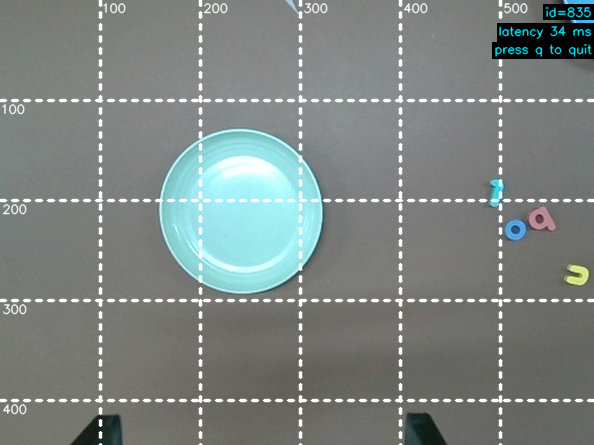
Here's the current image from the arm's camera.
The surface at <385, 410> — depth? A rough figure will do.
61 cm
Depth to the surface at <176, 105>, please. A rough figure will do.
60 cm
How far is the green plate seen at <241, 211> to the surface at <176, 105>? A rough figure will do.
15 cm
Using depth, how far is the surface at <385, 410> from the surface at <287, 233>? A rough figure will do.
26 cm
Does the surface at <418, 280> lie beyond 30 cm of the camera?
Yes
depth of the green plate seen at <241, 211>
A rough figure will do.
60 cm
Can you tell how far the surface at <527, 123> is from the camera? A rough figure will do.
58 cm
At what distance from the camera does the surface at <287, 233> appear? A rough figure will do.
59 cm
